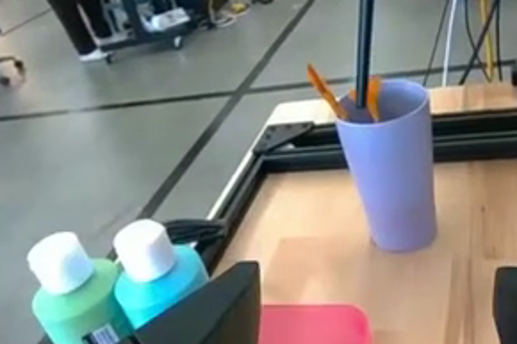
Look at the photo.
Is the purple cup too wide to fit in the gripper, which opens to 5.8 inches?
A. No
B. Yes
A. No
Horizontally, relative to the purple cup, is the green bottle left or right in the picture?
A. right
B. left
B. left
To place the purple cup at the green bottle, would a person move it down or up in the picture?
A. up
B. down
B. down
